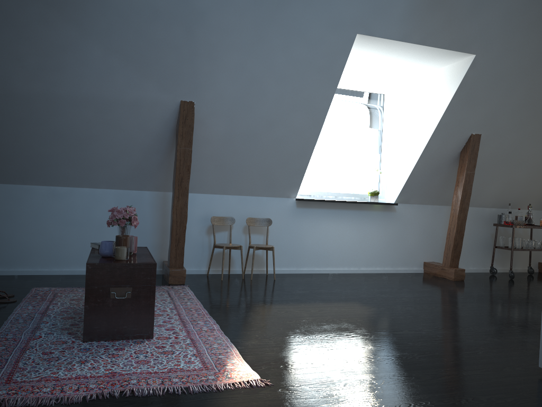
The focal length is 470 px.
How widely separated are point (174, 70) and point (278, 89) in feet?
3.49

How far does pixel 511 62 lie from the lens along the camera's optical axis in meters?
5.21

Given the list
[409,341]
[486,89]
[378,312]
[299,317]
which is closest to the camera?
[409,341]

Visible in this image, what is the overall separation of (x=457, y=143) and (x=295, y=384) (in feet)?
14.6

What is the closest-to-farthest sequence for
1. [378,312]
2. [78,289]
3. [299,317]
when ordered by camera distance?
[299,317]
[378,312]
[78,289]

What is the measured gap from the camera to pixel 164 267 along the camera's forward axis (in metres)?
5.16

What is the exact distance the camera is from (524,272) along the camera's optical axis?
715cm

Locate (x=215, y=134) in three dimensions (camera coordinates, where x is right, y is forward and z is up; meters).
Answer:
(-0.60, 5.03, 0.73)

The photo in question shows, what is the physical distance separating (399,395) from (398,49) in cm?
377

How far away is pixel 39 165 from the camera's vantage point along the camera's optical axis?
483 cm

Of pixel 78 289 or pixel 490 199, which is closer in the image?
pixel 78 289

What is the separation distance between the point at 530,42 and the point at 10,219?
5.86 metres

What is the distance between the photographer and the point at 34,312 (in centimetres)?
351

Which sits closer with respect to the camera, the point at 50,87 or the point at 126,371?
the point at 126,371

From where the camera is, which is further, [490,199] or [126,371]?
[490,199]

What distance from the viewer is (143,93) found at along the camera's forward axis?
4.54m

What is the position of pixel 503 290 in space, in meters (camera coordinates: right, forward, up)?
(2.70, 5.45, -1.01)

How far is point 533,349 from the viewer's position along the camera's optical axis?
10.5 ft

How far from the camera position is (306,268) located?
6.01m

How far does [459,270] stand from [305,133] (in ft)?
8.88

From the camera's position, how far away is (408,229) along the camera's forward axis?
649cm

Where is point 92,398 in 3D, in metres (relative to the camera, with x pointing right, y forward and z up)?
(-0.80, 2.11, -0.88)

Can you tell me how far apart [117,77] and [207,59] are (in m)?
0.85
